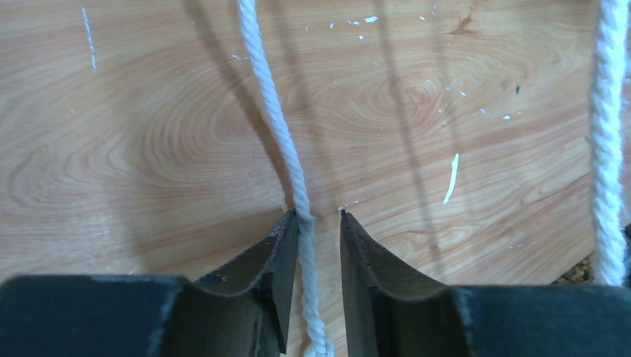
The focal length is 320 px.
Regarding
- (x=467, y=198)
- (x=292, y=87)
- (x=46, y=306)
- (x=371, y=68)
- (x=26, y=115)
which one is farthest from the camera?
(x=467, y=198)

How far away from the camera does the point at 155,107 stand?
127mm

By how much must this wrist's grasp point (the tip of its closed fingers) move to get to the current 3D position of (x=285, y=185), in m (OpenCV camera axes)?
(-0.016, -0.016, 0.003)

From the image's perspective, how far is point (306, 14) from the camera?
0.517 feet

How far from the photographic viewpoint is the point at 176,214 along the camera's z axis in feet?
0.428

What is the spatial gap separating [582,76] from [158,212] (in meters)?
0.343

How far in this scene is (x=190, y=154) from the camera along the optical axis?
5.24 inches

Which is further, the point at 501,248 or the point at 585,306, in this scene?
the point at 501,248

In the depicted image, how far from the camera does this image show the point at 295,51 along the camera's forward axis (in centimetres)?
15.5

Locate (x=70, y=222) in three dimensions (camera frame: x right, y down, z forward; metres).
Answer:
(-0.090, 0.015, 0.114)

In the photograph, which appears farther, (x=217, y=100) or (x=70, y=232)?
(x=217, y=100)

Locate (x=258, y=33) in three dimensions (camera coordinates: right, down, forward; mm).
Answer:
(-29, -68, 146)

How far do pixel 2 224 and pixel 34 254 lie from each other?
14 mm

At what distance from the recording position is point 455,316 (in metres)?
0.035

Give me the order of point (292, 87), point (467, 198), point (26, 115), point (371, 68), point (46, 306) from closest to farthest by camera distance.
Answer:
point (46, 306), point (26, 115), point (292, 87), point (371, 68), point (467, 198)

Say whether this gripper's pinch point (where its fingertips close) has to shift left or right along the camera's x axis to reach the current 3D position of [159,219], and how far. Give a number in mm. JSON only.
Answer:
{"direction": "left", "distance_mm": 63}

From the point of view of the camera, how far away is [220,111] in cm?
13.9

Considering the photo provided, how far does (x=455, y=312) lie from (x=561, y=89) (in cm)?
30.4

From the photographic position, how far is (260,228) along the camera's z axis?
0.146 m

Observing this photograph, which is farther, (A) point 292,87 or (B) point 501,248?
(B) point 501,248

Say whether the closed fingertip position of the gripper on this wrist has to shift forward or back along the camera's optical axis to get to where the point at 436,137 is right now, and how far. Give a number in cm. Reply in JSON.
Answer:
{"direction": "forward", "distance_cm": 4.7}

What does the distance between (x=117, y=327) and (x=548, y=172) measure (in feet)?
0.980

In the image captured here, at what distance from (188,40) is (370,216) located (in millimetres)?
120

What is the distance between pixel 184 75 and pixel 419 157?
13.2 cm

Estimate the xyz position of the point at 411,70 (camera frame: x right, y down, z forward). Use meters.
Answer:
(0.053, -0.065, 0.188)

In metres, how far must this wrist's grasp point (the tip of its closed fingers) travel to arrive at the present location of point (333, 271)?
0.033

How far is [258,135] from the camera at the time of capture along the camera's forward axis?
0.146 m
